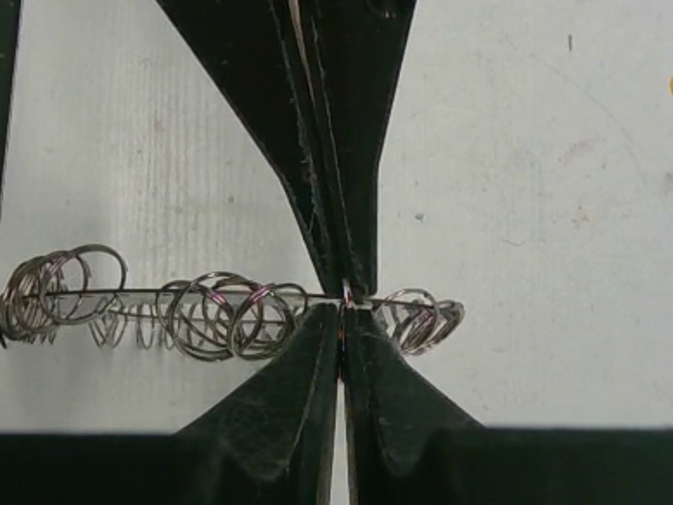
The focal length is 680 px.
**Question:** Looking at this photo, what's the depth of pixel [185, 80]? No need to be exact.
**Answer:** 35 cm

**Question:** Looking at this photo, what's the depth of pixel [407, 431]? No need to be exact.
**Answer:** 8 cm

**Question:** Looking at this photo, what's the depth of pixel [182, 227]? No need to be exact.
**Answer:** 34 cm

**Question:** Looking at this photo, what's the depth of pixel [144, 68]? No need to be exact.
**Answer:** 34 cm

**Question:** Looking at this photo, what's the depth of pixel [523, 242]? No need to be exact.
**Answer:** 43 cm

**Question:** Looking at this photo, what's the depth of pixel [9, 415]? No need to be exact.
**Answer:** 30 cm

